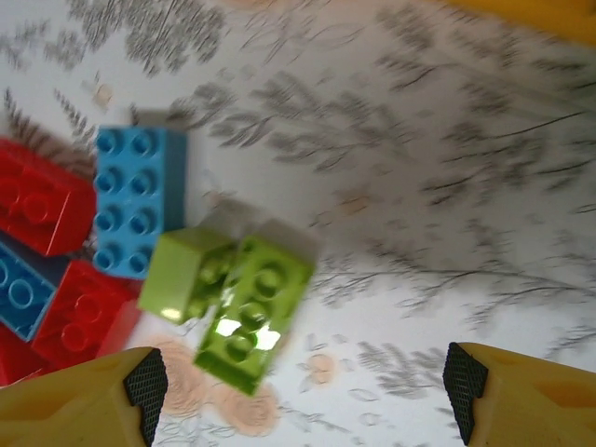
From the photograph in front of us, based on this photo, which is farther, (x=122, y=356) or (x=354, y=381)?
(x=354, y=381)

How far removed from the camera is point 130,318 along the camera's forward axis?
16.5cm

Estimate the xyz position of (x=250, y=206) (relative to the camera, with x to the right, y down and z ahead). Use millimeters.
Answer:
(-22, -7, 161)

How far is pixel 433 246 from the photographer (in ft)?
0.482

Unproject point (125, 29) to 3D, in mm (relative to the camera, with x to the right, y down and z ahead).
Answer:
(-81, -89, 166)

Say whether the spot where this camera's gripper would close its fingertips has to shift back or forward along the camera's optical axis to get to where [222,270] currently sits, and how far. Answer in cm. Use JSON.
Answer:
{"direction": "forward", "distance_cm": 5.4}

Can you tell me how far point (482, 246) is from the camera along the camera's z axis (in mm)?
143

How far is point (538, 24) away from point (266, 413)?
195 millimetres

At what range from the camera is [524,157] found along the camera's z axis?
13.7 centimetres

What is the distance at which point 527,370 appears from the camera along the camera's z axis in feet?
0.239

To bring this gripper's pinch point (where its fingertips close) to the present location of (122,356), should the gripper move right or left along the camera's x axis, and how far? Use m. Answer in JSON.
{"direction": "left", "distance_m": 0.042}

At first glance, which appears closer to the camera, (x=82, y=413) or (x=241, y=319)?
(x=82, y=413)

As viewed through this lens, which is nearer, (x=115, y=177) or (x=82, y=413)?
(x=82, y=413)

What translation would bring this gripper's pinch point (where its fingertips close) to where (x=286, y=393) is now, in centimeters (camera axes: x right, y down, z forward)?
(-0.8, 4.2, 7.2)

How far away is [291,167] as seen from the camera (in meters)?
0.156

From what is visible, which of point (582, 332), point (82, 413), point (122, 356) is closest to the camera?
point (82, 413)

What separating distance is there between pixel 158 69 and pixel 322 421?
0.577 ft

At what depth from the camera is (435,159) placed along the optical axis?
5.66 inches

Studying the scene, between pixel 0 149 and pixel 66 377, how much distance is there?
141mm

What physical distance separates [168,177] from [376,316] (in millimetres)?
105

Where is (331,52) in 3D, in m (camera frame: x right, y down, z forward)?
(0.013, -0.070, 0.148)

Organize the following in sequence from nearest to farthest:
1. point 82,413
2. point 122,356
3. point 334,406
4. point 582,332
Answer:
point 82,413 → point 122,356 → point 582,332 → point 334,406

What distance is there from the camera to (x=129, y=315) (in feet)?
0.535

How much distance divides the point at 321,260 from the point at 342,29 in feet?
0.313

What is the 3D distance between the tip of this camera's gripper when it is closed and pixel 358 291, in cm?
6.6

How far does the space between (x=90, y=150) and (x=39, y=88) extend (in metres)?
0.041

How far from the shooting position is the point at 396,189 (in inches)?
5.82
